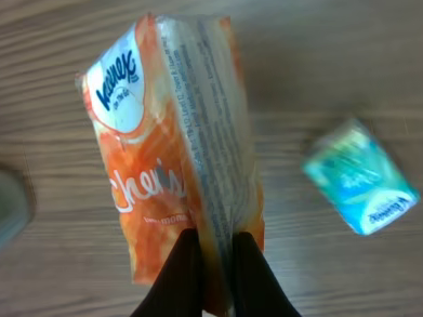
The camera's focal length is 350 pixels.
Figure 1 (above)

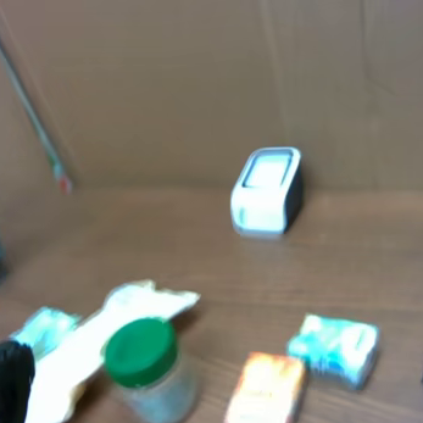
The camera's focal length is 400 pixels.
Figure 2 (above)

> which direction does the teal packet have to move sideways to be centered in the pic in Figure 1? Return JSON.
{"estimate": "left"}
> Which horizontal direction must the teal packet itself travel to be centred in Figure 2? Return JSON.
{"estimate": "left"}
